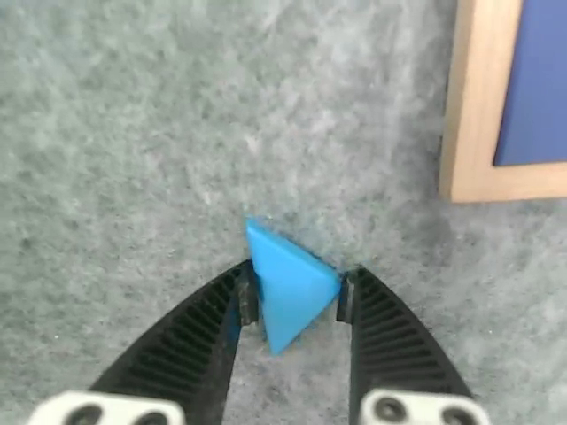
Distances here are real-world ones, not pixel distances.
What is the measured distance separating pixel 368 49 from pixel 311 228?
5.2 centimetres

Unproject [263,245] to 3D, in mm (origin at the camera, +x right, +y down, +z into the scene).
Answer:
(-4, 11, 114)

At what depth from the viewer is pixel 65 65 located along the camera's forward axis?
93 millimetres

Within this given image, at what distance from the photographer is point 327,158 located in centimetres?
11.0

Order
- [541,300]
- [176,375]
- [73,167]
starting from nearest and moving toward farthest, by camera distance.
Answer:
[176,375]
[73,167]
[541,300]

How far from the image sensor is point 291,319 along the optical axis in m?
0.120

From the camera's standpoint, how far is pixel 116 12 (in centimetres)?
8.9

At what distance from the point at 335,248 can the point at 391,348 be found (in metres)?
0.040

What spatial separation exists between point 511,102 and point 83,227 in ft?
0.376

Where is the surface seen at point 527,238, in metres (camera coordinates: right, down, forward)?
(0.081, 0.010, 0.132)

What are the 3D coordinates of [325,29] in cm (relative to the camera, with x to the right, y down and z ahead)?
(1.1, -4.2, 9.5)

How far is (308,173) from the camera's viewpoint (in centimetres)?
11.2

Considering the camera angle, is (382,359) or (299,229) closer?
(382,359)

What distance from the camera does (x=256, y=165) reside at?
0.109 metres

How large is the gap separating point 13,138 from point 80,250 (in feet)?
0.112

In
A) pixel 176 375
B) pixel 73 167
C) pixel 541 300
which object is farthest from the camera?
pixel 541 300

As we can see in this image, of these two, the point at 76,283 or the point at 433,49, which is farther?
the point at 76,283

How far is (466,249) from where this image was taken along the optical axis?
13.1 centimetres

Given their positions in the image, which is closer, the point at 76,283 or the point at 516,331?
the point at 76,283

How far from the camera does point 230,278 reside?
0.113 meters

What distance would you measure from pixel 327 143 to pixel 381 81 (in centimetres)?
2.0

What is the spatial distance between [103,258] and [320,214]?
0.211 feet

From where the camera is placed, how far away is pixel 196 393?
0.080 m
